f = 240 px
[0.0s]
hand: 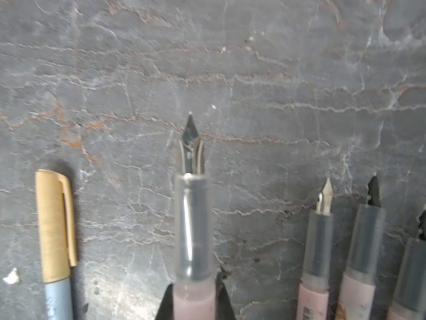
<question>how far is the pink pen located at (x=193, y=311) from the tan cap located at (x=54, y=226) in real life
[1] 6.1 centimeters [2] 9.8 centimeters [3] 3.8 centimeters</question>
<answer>2</answer>
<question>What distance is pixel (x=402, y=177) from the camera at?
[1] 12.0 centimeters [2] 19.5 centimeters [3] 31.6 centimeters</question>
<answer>1</answer>
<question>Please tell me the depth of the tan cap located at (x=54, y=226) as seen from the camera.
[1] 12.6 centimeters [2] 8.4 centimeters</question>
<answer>1</answer>
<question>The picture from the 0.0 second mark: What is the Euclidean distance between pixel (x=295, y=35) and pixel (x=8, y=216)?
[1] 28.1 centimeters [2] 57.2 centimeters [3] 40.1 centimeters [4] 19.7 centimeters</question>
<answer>4</answer>
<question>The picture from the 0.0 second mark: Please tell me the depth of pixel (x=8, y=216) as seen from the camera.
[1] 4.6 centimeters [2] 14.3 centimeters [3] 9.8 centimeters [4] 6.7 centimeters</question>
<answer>2</answer>
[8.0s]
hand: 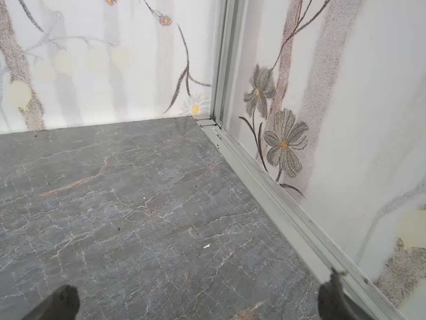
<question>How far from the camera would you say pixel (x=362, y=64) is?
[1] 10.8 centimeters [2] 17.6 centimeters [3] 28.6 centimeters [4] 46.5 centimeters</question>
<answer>3</answer>
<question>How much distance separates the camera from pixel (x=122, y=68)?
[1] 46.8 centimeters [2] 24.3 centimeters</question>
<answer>1</answer>
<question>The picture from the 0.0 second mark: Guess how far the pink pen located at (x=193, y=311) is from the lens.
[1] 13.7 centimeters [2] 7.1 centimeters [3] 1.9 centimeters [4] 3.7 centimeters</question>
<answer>2</answer>
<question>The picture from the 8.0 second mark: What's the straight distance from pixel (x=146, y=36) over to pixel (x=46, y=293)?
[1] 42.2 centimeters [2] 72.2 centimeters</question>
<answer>1</answer>
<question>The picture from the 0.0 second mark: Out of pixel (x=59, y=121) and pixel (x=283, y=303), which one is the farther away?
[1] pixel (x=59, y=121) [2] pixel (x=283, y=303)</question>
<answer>1</answer>
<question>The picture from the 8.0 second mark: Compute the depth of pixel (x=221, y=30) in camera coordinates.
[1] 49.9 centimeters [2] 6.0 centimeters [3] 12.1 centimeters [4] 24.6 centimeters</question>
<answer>1</answer>
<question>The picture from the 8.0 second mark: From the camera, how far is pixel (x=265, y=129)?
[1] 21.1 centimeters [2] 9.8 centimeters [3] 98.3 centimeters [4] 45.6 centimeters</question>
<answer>4</answer>
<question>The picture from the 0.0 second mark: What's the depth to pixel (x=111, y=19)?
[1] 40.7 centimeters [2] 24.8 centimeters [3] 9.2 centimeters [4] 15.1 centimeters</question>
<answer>4</answer>
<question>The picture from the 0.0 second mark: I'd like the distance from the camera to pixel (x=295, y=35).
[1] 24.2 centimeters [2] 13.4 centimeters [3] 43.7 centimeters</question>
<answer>2</answer>
